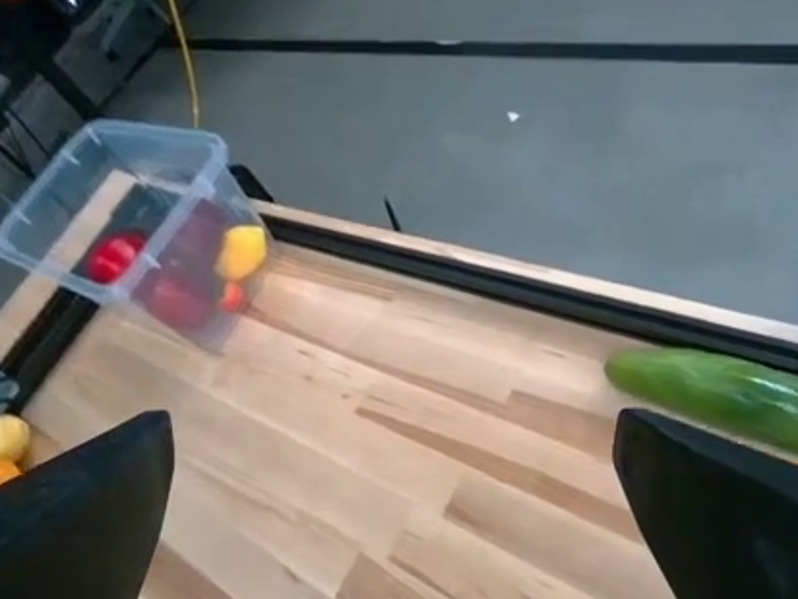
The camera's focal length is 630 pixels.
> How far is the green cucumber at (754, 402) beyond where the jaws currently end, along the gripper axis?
0.25 meters
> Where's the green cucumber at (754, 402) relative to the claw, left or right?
right
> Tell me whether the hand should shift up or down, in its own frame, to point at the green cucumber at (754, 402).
down
